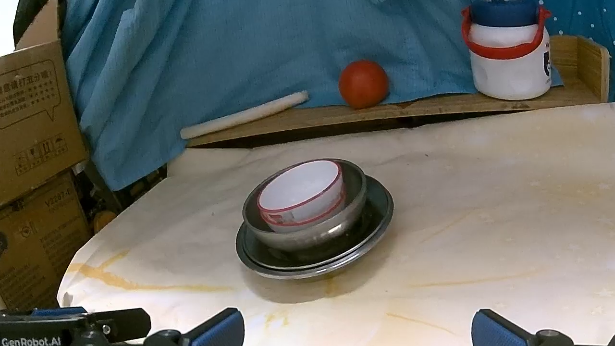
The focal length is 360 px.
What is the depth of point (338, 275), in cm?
30.6
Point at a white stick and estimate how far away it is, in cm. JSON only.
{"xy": [272, 107], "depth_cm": 53.4}
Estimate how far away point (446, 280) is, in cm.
27.7
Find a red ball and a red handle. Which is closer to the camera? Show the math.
Red ball: at (362, 83), depth ≈ 45.2 cm
Red handle: at (515, 51), depth ≈ 35.3 cm
Depths: 35.3 < 45.2
Closer to the camera: red handle
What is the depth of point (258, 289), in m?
0.31
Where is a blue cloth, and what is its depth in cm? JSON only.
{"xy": [208, 5], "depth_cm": 44.8}
